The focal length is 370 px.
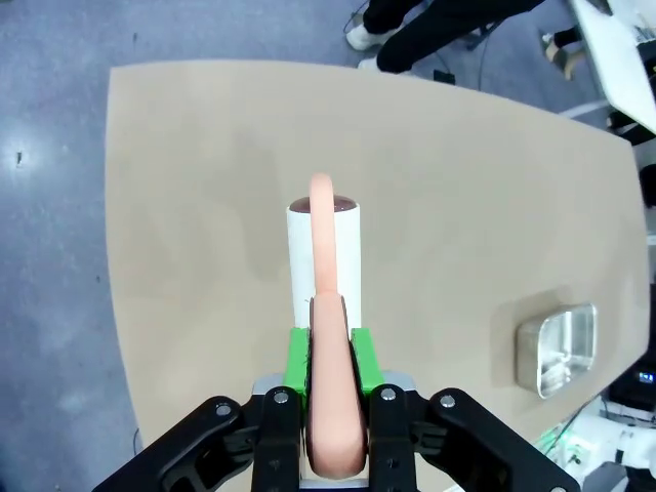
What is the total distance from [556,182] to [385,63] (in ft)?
3.151

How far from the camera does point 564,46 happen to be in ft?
6.901

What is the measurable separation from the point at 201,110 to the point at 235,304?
20.4 centimetres

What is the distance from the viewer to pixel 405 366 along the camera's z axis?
43.2 centimetres

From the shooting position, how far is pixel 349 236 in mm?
198

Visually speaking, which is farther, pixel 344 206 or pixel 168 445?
pixel 344 206

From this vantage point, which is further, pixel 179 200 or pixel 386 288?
pixel 386 288

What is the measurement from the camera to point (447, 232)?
465 mm

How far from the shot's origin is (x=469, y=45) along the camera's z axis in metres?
1.667

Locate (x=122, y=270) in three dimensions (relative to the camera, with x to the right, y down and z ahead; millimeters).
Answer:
(-197, 18, 321)

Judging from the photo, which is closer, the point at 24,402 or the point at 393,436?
the point at 393,436

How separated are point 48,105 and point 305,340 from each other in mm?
1332

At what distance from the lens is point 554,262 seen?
558 millimetres

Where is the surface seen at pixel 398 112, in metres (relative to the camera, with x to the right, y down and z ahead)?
(0.090, -0.177, 0.445)

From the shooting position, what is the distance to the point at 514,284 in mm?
513

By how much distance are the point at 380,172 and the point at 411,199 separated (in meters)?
0.052

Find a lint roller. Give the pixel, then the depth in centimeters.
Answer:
(323, 257), 17.4 centimeters

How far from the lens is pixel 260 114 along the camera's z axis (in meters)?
0.378
